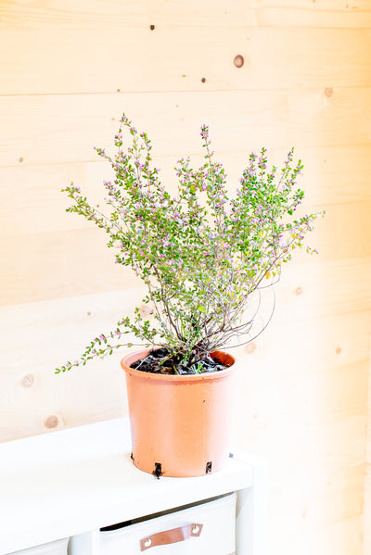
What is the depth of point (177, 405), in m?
2.047
